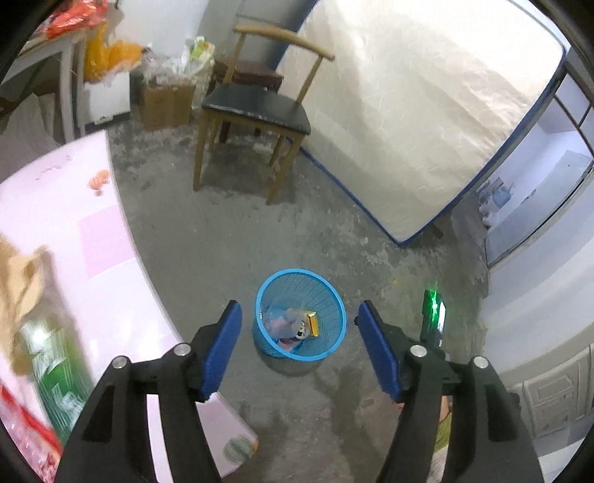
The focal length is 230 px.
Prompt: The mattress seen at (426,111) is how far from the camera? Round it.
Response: ~33 inches

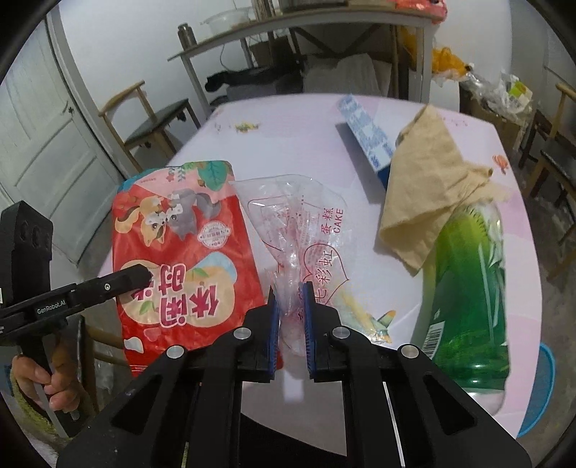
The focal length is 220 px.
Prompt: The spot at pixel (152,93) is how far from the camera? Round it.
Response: ~41 inches

